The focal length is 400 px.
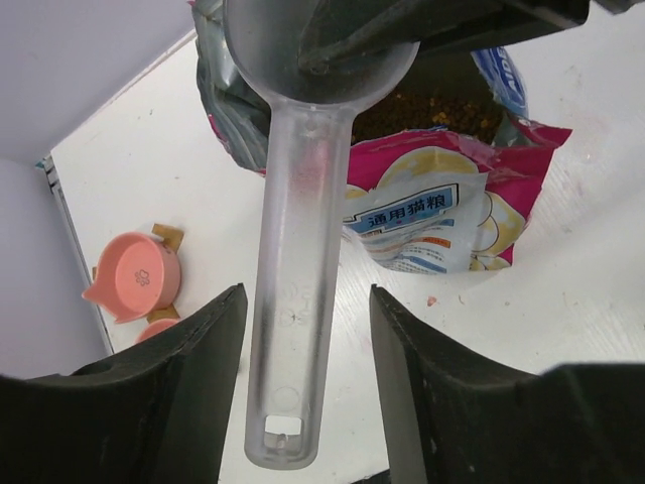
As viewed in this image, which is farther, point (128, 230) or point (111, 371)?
point (128, 230)

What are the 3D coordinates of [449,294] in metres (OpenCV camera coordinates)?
(0.152, 0.058, 0.479)

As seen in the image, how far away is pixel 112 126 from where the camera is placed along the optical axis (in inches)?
26.97

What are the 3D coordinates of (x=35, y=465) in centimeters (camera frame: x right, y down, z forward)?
(-3.5, 2.6, 4.7)

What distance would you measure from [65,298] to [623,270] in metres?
0.80

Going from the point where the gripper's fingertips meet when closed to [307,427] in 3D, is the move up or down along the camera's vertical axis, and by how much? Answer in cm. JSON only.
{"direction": "down", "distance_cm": 3.9}

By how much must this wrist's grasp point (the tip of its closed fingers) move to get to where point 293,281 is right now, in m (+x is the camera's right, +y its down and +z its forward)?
(-0.003, -0.008, -0.028)

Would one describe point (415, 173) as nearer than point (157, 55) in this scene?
Yes

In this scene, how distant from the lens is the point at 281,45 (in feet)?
0.43

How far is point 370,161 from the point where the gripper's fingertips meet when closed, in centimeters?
9.7

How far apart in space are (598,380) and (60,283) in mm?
799

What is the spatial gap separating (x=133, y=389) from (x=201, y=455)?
45 mm

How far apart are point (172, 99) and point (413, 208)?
0.55 meters

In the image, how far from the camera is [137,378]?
0.07m

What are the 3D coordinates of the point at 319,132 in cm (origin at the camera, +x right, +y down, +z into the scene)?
(-0.2, -3.5, 12.0)

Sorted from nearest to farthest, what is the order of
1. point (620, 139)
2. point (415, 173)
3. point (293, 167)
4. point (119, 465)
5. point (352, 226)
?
1. point (119, 465)
2. point (293, 167)
3. point (415, 173)
4. point (352, 226)
5. point (620, 139)

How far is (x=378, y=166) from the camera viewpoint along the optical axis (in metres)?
0.22

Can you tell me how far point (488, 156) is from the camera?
0.20m

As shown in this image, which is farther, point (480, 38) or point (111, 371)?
point (480, 38)

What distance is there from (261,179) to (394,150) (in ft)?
1.29

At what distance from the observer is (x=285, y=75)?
0.410 feet

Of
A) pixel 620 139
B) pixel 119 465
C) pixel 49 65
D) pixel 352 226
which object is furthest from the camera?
pixel 49 65

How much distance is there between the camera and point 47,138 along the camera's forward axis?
711 millimetres

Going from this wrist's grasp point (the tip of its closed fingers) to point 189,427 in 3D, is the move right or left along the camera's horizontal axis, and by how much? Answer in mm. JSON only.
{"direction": "left", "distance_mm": 24}

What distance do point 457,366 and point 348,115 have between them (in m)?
0.08

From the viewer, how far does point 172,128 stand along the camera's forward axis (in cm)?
64.1

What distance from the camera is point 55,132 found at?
707 mm
